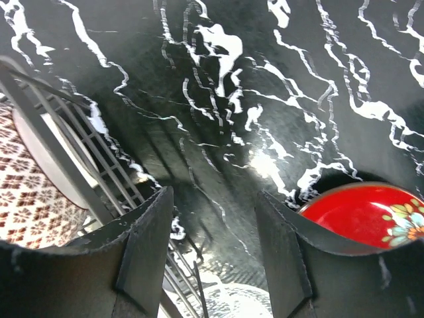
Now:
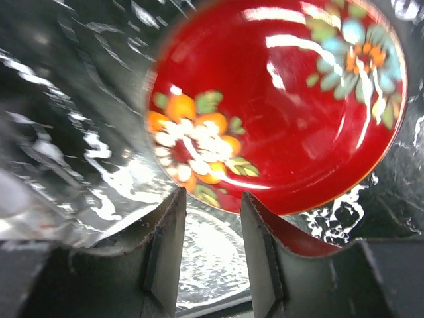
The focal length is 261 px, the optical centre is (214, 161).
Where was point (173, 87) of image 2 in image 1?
moved
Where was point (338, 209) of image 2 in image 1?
hidden
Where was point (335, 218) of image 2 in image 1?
hidden
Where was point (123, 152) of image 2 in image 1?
[197, 235]
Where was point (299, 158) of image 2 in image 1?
hidden
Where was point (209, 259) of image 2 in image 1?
out of view
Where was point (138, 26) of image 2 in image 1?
[231, 145]
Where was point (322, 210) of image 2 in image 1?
hidden
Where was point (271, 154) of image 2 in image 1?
hidden
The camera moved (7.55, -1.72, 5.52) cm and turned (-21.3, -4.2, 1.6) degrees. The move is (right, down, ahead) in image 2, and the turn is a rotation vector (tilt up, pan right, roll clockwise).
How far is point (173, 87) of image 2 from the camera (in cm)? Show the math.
In image 1: it moved, so can't triangulate
Estimated depth ≈ 16.3 cm
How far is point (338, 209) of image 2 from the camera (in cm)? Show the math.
In image 1: hidden, so can't triangulate
Estimated depth ≈ 22.4 cm
